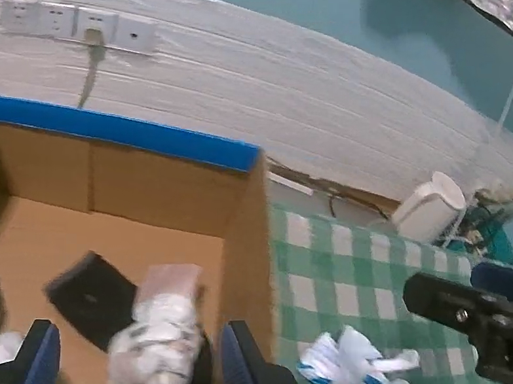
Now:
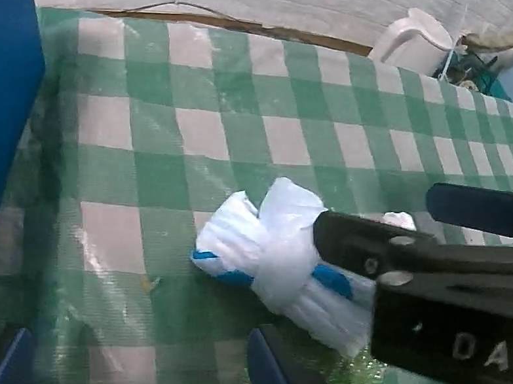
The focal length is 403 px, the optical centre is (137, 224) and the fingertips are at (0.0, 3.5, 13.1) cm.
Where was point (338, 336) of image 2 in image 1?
out of view
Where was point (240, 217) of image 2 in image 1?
[327, 346]
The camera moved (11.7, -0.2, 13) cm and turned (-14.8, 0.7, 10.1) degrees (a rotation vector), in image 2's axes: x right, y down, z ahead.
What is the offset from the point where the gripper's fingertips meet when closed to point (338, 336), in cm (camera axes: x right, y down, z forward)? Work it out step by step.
Match in image 1: out of view, so can't triangulate
Depth ~ 16.1 cm
Right of the camera ~ 9.1 cm
Down from the camera ~ 5.1 cm
Offset = (right, down, depth) - fingertips = (9.1, 5.1, 16.1) - (0.0, 3.5, 13.1) = (9.1, 1.6, 3.0) cm
Between the fingers? no
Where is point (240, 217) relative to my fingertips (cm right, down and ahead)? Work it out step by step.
Match in image 1: (327, 346)
Lens distortion: too large to triangulate
Depth ~ 18.0 cm
Right of the camera = (x - centre x) * depth / focal length = (240 - 137) * 18.0 / 403 = 4.6 cm
Down from the camera = (y - centre y) * depth / focal length = (217 - 224) * 18.0 / 403 = -0.3 cm
Offset = (right, down, depth) - fingertips = (4.6, -0.3, 18.0) - (0.0, 3.5, 13.1) = (4.6, -3.8, 4.9) cm
Between the fingers? no
